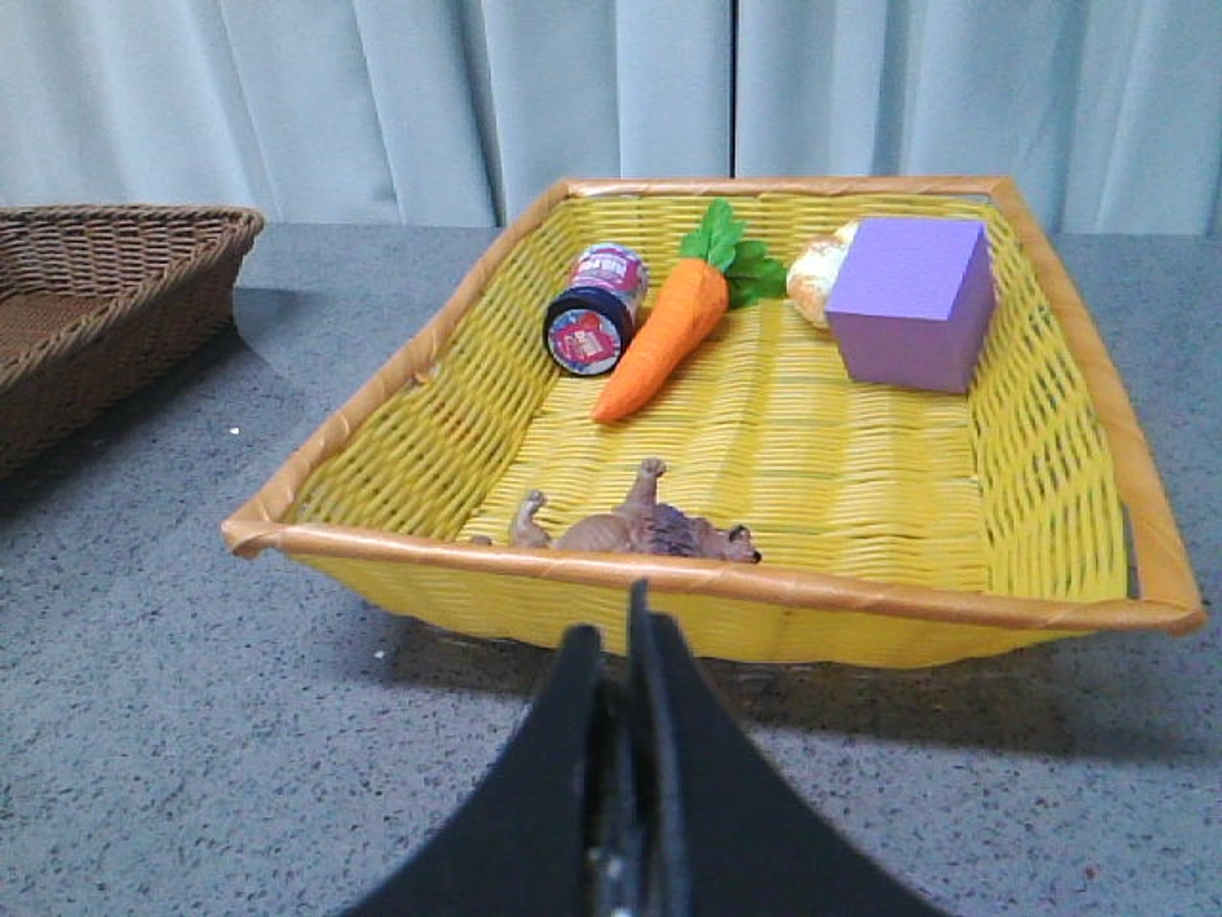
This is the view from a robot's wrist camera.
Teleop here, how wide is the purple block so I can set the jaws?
8.2 centimetres
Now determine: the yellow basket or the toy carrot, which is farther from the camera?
The toy carrot
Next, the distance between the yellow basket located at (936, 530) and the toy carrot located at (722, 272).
22.4 centimetres
